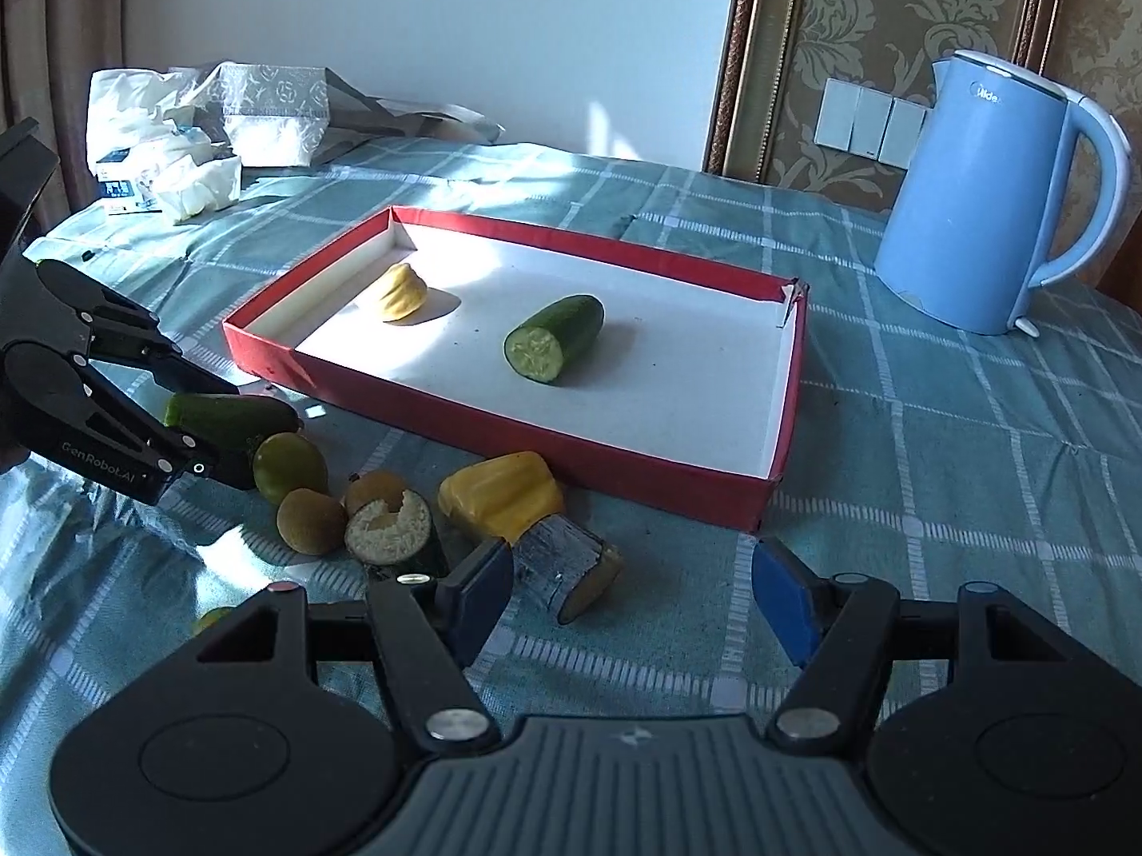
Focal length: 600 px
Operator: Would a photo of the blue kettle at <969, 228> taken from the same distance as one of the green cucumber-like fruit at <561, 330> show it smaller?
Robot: no
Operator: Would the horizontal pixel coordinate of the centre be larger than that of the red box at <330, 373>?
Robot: yes
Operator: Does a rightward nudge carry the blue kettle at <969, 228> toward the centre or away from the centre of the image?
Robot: away from the centre
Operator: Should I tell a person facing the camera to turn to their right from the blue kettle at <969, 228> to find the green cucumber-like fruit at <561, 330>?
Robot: yes
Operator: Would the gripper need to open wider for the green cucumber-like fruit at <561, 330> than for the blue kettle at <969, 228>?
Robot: no
